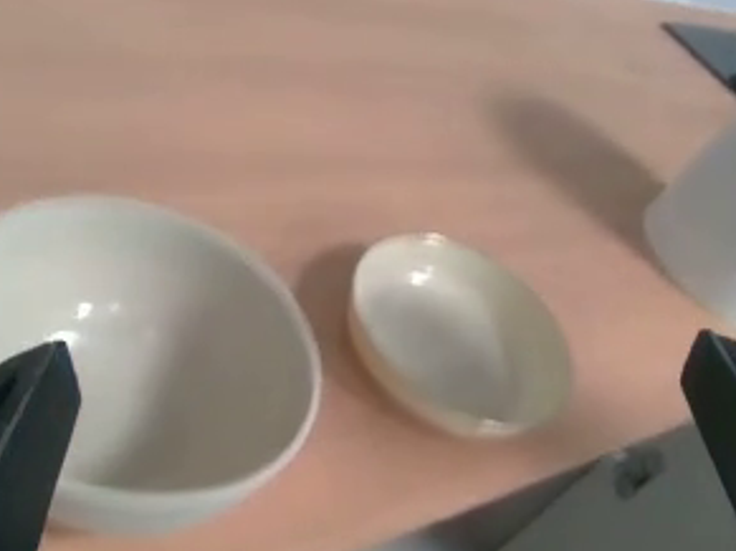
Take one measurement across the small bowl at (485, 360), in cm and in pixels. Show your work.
Actual size ≈ 12.8 cm
Edge pixels: (357, 267), (557, 413)
Size in pixels = √((557 - 357)² + (413 - 267)²) = 248 px
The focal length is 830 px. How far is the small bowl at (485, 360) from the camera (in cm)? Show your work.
Distance from the camera = focal length × actual size / size in pixels = 830 × 12.8 / 248 = 42.8 cm
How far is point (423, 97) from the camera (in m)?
0.62
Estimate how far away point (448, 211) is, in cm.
52.6
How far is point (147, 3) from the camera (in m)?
0.55
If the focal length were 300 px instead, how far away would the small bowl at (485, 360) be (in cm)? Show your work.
Distance from the camera = focal length × actual size / size in pixels = 300 × 12.8 / 248 = 15.5 cm
